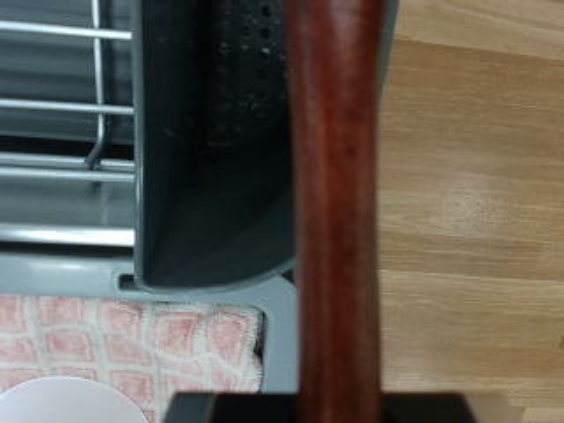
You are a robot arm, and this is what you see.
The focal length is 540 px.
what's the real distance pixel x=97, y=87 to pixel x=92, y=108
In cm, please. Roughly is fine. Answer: 1cm
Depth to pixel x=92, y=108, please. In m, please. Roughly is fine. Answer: 0.22m
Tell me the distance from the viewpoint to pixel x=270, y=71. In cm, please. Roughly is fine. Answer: 22cm
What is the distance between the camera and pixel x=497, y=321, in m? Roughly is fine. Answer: 0.36m
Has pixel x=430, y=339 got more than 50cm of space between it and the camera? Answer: no
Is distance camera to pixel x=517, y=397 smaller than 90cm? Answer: yes
